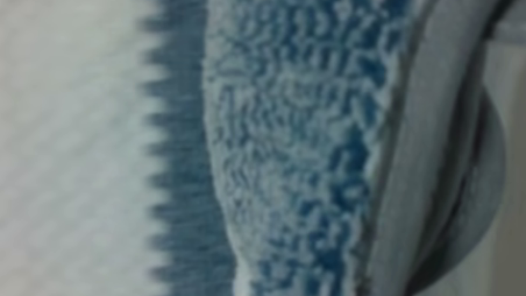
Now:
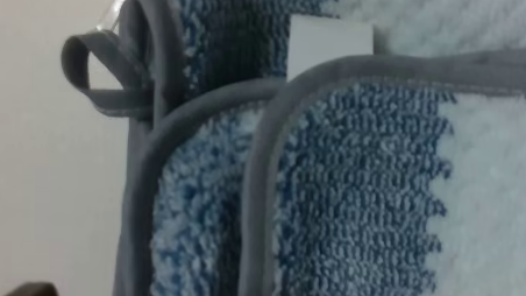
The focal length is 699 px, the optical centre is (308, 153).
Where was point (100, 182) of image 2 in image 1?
out of view
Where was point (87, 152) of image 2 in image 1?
out of view
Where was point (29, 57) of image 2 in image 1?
out of view
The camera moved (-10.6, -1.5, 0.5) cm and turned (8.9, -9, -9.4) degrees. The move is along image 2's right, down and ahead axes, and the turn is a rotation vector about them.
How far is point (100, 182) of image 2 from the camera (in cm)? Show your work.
Match in image 1: out of view, so can't triangulate
Depth ≈ 24.0 cm
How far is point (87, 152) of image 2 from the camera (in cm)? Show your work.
Match in image 1: out of view, so can't triangulate
Depth ≈ 24.1 cm
